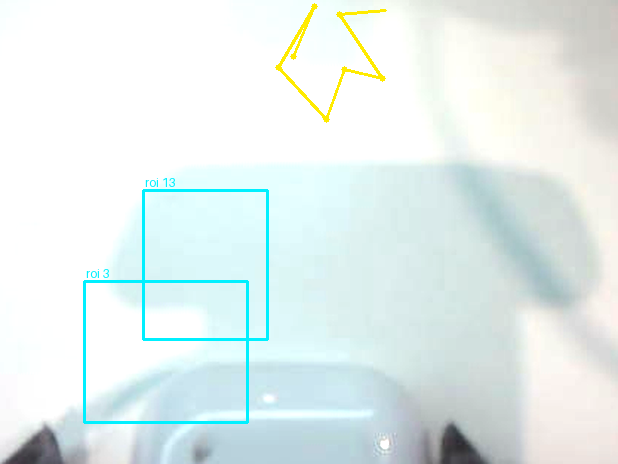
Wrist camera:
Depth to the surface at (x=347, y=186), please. Roughly 12.4 centimeters.
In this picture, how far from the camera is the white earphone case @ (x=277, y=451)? Roughly 9.9 centimeters.
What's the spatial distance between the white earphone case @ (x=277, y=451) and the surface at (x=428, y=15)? Roughly 8.7 centimeters.
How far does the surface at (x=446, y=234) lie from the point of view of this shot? Roughly 12.3 centimeters.
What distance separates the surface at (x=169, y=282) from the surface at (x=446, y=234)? Roughly 5.0 centimeters.
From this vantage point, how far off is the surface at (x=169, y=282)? Roughly 11.8 centimeters.
